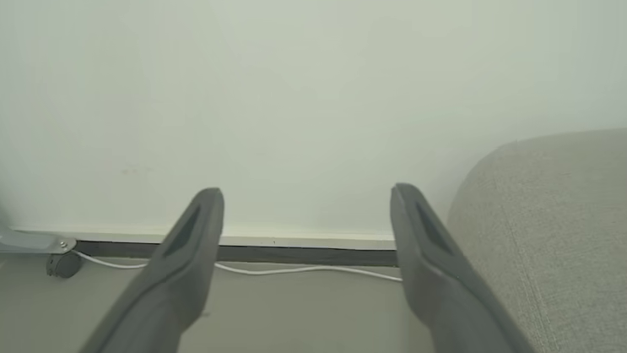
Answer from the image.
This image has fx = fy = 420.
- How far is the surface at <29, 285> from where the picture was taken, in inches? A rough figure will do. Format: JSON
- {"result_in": 35}
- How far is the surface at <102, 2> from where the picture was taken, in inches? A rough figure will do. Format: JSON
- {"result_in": 24}
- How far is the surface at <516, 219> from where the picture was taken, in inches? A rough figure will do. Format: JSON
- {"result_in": 15}
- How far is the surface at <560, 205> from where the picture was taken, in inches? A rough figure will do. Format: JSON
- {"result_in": 14}
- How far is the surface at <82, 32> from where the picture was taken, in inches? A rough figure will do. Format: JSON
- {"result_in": 26}
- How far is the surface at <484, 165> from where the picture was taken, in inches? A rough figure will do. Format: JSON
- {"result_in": 19}
